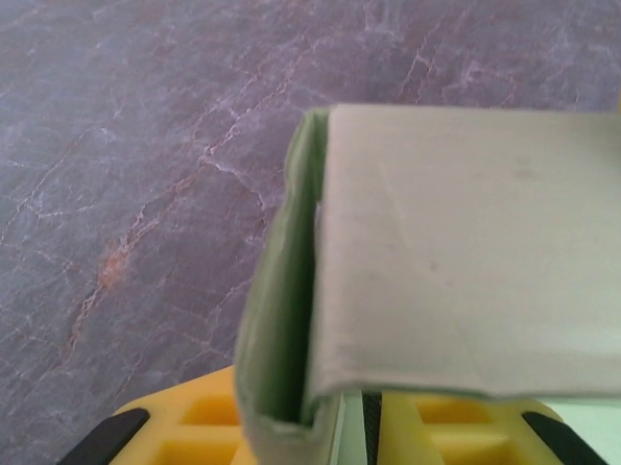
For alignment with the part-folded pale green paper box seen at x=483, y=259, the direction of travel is right.
